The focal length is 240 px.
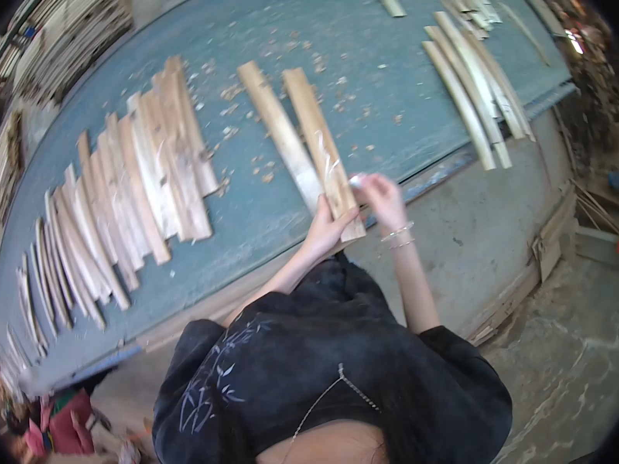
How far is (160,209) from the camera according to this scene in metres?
0.487

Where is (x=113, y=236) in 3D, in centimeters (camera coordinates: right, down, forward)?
(-53.3, 1.1, 48.6)

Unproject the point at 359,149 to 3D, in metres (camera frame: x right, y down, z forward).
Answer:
(0.114, -0.187, 0.511)

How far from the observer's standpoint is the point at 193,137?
1.546 feet

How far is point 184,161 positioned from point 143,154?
13.5 cm

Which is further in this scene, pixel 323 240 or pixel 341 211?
pixel 341 211

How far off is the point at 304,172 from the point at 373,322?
0.337 meters

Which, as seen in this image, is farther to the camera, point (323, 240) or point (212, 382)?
point (323, 240)

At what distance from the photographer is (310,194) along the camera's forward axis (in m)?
0.476

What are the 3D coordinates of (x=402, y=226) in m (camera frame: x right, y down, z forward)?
(0.137, -0.008, 0.333)

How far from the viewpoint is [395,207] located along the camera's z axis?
34.7 centimetres

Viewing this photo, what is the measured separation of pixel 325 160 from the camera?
40.9 cm

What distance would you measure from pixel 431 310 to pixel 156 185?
63.4 centimetres

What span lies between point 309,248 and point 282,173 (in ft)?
0.753

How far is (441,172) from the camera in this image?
551 millimetres

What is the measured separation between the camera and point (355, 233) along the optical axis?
1.250 ft

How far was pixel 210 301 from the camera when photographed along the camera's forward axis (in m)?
0.510

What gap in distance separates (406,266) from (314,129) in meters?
0.297

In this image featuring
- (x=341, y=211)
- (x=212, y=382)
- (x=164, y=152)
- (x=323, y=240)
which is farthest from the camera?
(x=164, y=152)

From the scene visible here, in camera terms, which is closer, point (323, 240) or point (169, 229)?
point (323, 240)

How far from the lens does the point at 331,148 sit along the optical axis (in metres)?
0.414

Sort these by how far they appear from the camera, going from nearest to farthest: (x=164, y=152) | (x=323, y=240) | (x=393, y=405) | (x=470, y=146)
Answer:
1. (x=393, y=405)
2. (x=323, y=240)
3. (x=164, y=152)
4. (x=470, y=146)

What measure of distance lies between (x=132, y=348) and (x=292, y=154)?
2.500 ft
